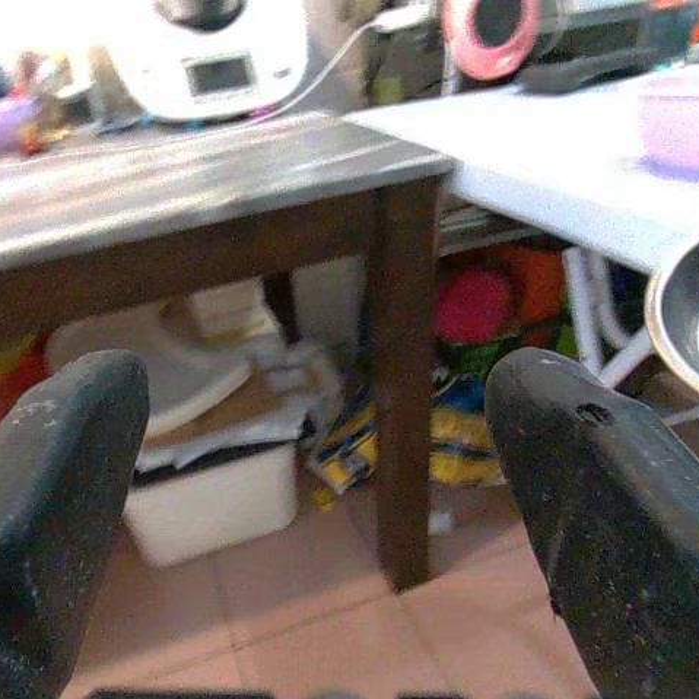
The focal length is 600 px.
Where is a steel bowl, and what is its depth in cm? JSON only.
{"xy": [695, 295], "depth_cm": 25.4}
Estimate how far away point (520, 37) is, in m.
0.843
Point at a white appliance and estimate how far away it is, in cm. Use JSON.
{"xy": [199, 59], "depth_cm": 86.1}
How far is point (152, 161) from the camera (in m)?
0.717
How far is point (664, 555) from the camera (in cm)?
5.8
